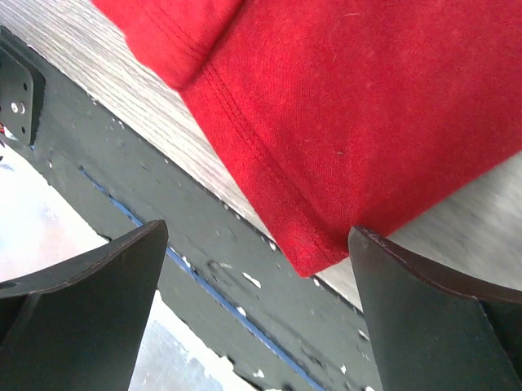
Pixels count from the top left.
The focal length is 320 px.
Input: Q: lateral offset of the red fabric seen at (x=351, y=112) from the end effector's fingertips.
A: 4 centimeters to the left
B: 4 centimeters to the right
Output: B
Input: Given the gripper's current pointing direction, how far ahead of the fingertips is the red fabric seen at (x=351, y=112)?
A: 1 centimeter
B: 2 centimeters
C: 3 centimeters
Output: C
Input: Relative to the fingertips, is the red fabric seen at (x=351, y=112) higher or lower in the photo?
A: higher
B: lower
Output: A
